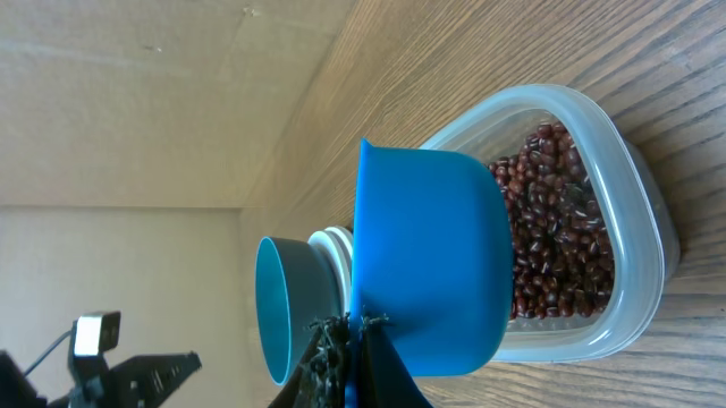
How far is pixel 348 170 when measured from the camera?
1.539ft

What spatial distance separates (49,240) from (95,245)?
0.103 meters

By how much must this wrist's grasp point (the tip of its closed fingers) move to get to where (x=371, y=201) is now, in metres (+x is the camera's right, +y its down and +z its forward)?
(0.003, -0.035, 0.011)

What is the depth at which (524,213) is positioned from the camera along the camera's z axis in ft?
0.647

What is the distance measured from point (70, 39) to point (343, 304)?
0.467 metres

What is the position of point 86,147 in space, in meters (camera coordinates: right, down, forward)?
(-0.535, -0.107, 0.713)

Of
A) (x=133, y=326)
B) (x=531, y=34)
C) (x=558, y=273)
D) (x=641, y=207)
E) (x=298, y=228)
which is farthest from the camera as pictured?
(x=133, y=326)

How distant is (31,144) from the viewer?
0.673m

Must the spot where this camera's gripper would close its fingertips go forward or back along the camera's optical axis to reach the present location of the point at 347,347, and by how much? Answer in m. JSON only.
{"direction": "back", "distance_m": 0.018}

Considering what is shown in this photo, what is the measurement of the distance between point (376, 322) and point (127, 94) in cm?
63.9

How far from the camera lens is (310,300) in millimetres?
375

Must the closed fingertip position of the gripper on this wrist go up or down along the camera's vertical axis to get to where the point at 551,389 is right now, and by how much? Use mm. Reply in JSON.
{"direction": "down", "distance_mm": 78}

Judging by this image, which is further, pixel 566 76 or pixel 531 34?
pixel 531 34

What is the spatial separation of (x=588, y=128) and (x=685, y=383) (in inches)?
5.13

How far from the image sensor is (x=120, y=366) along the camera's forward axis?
1.251 ft

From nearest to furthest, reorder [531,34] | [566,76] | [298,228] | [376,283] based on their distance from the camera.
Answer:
[376,283], [566,76], [531,34], [298,228]

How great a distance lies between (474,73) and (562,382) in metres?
0.215

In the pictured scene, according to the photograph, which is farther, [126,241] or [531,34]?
[126,241]

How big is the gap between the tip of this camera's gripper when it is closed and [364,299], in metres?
0.010

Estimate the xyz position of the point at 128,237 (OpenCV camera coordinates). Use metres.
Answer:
(-0.673, 0.102, 1.064)

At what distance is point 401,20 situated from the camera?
36.2cm

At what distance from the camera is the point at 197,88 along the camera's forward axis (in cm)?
58.4

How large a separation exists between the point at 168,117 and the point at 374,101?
1.407 feet

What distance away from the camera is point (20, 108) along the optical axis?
1.864ft

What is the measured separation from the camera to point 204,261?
115.6 centimetres

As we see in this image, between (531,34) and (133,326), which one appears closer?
(531,34)

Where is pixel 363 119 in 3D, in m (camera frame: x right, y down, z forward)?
(0.004, -0.098, 0.434)
